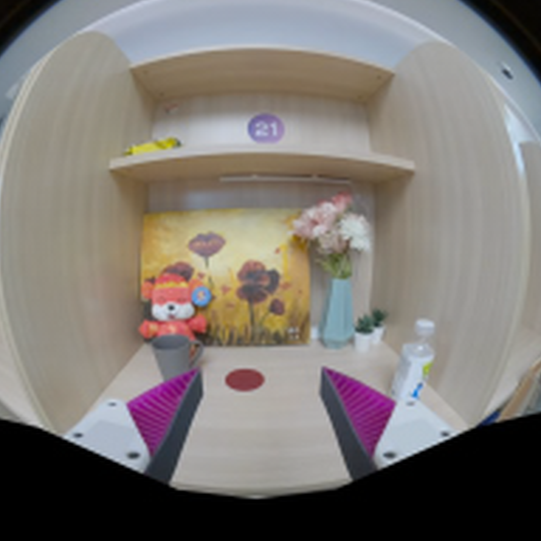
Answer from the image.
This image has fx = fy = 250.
### Give me the range from the camera to point column 97, row 362. Answer in cm. Answer in JSON.
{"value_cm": 41.1}

### Give me the range from the camera to the purple round tag seen at column 266, row 131. Answer in cm. Answer in JSON.
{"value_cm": 69.3}

### Give me the range from the camera to the round dark red coaster seen at column 246, row 378. Answer in cm. Answer in JSON.
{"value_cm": 52.9}

### Give me the range from the camera to point column 215, row 125. Answer in cm. Answer in JSON.
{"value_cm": 68.9}

### Give me the range from the camera to point column 269, row 105. Answer in cm. Answer in JSON.
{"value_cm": 69.0}

### Give me the range from the camera to the orange plush toy seen at column 170, row 311. Answer in cm. Answer in JSON.
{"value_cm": 56.7}

### How far is the light tabletop seen at column 257, row 440 from where the picture was taken in cm? Answer in JSON.
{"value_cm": 34.0}

